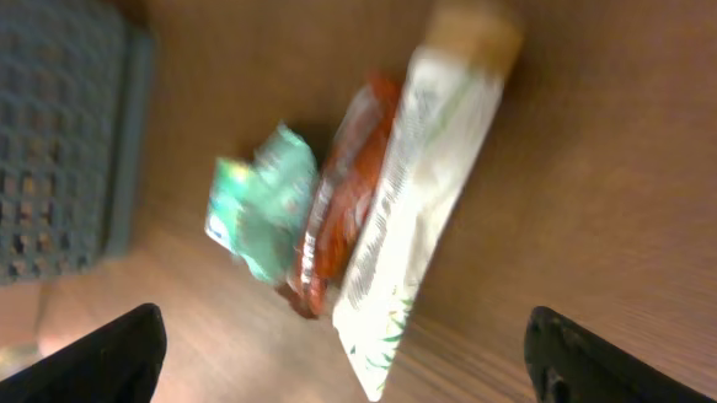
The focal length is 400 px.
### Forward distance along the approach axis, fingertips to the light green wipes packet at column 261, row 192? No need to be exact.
approx. 19 cm

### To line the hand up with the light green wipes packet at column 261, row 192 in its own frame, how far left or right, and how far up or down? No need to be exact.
left: 6 cm, down: 6 cm

